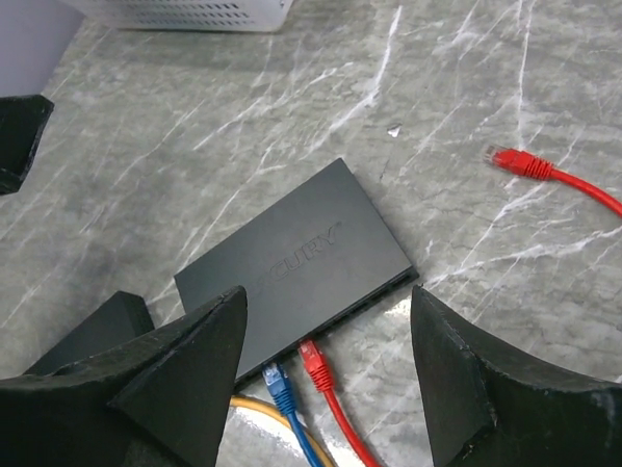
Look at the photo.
Q: Please estimate how far the red plug at (523,163) lies ahead of the gripper tips along its pointing axis. Give it in centimetres.
A: 12.6 cm
Q: Work out how far left or right the red plug at (523,163) is from the claw. Give it in centimetres.
A: 12.1 cm right
